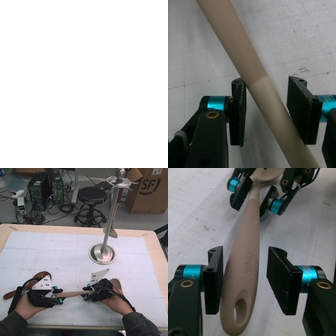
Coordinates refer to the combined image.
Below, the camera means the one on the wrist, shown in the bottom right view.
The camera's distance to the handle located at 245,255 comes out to 87 mm.
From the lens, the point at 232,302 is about 77 mm away.
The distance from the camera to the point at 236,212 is 218 mm.
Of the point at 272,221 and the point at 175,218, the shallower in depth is the point at 175,218.
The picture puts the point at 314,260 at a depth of 197 mm.
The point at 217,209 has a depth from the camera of 214 mm.
